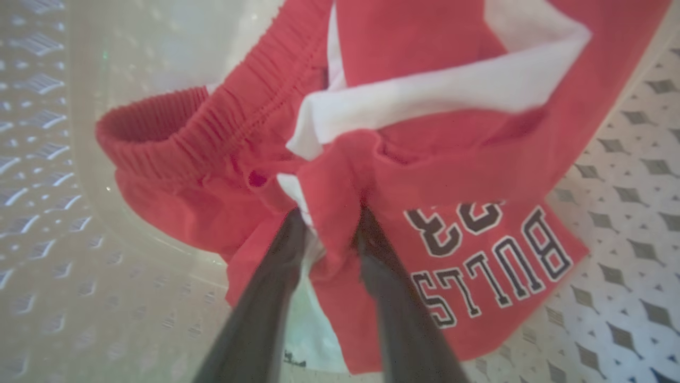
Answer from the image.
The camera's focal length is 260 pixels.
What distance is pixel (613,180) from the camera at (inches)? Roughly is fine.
4 inches.
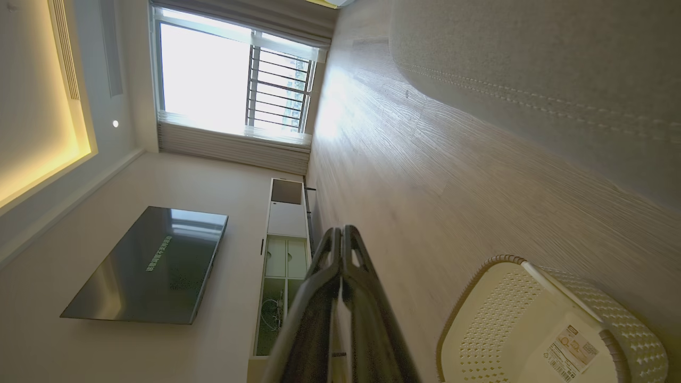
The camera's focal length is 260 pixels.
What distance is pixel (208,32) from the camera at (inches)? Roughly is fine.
116 inches.
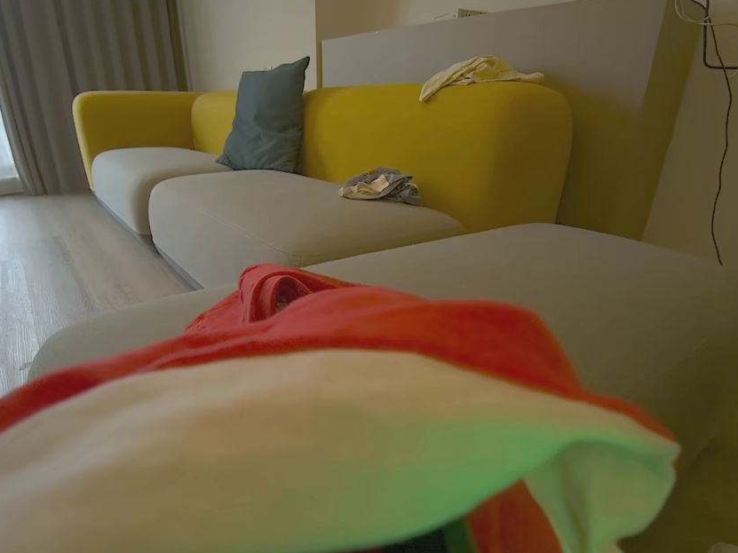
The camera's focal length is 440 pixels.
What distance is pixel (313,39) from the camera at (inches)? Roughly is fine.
79 inches.
